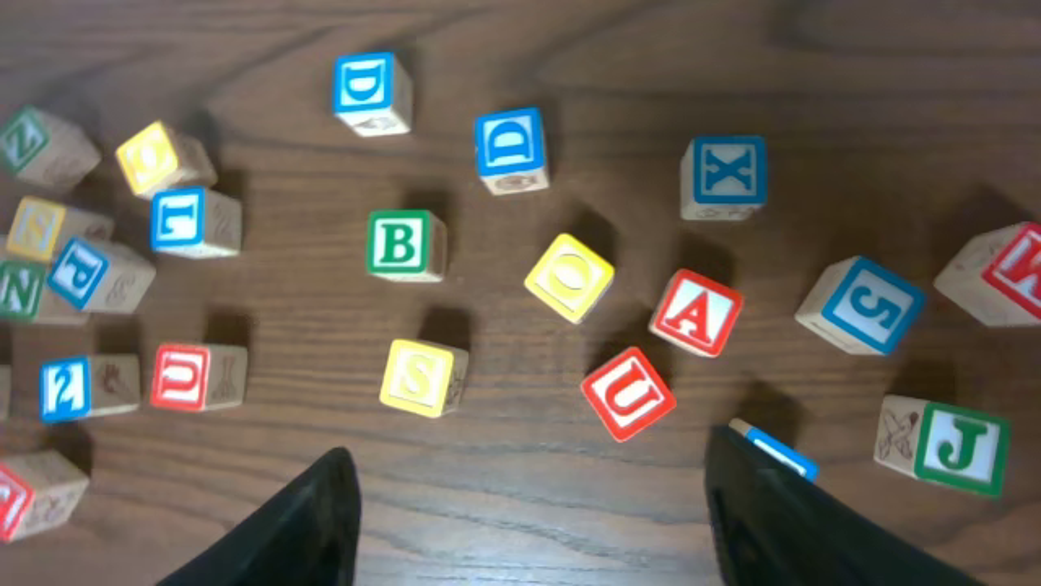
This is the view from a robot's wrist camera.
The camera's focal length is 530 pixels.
If the picture were reflected across its vertical centre line, is the red-faced block seen at x=630, y=397 then to the left or right of the yellow block seen at x=417, y=376?
left
Reading the image from its right edge, does the yellow block seen at x=417, y=376 come later than the red-faced block seen at x=630, y=397?
yes
